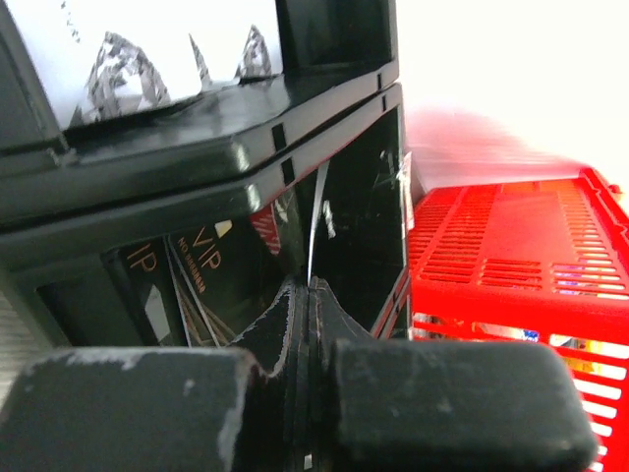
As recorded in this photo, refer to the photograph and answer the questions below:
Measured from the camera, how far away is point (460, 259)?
35.2cm

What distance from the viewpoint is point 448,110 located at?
0.510 m

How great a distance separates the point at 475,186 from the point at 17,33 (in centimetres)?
61.9

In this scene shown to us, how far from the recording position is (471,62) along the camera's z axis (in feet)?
1.480

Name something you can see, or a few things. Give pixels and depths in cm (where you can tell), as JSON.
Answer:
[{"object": "thin card", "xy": [313, 221]}, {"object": "black VIP card", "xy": [201, 280], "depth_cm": 15.7}]

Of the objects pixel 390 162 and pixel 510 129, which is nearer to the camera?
pixel 390 162

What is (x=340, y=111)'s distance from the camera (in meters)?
0.140

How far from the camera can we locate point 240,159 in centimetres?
9.3

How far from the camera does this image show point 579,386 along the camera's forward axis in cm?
25.0

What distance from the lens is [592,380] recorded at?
0.803ft

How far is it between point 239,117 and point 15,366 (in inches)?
4.21

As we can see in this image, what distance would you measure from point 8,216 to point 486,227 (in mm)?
422

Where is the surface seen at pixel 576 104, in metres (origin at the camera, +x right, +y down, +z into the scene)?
(0.304, -0.155, 0.445)

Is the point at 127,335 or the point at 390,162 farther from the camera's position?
the point at 390,162

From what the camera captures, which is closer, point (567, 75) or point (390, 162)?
point (390, 162)

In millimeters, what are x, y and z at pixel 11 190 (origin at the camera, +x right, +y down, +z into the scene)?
(-66, -10, 82)

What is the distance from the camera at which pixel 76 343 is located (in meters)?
0.103

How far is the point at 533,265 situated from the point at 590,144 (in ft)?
0.891
